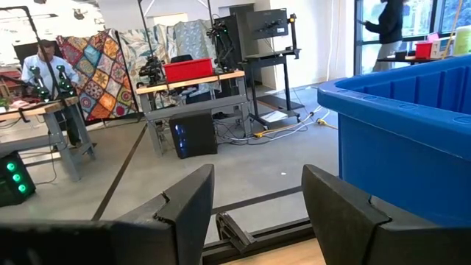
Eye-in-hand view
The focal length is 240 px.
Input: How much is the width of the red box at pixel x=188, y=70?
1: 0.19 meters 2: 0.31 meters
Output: 1
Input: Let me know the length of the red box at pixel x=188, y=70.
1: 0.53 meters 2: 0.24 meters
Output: 1
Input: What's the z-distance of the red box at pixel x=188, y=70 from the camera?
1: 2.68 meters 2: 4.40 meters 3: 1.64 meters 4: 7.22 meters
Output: 1
